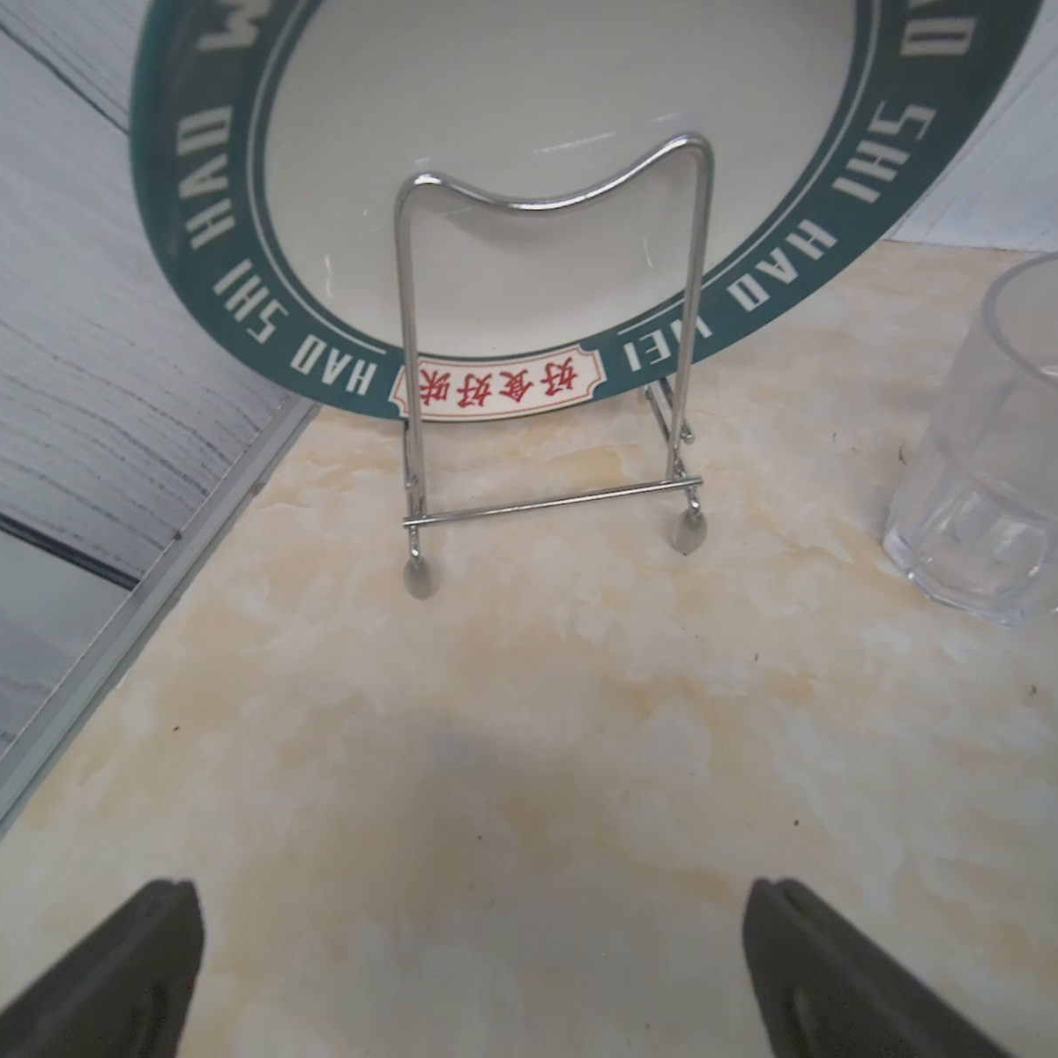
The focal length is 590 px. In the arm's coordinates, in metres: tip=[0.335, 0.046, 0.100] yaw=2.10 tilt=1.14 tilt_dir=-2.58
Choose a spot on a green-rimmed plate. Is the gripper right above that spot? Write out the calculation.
Green-rimmed plate: at (301, 104)
Spot straight below the gripper: (480, 965)
Error right in the picture ~ -0.025 m
Error up in the picture ~ 0.124 m
Picture right, in the arm's axes = (cos(yaw), sin(yaw)) = (cos(2.10), sin(2.10)) = (-0.505, 0.863)
Picture up, in the arm's axes = (-sin(yaw), cos(yaw)) = (-0.863, -0.505)
Move = error right * picture right + error up * picture up = -0.025 * (-0.505, 0.863) + 0.124 * (-0.863, -0.505) = (-0.094, -0.084) m
Target = tip + move = (0.335, 0.046) + (-0.094, -0.084) = (0.241, -0.038) m
Length of the move = sqrt((-0.094)**2 + (-0.084)**2) = 0.126 m
Lined up (within 0.02 m)? 0.126 >= 0.02, so no
